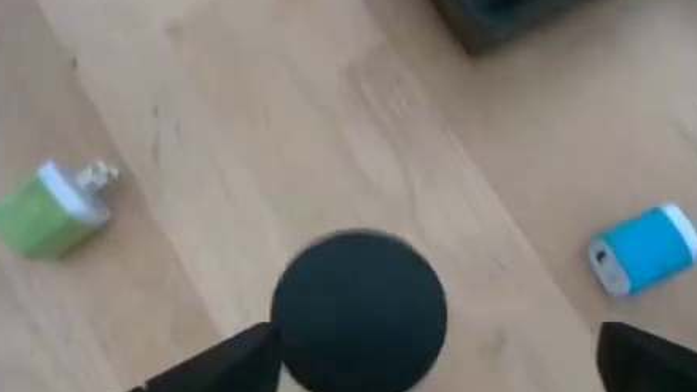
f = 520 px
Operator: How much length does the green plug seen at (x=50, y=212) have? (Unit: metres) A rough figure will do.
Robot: Approximately 0.05 metres.
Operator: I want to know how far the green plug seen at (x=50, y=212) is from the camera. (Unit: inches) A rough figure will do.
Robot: About 8 inches.
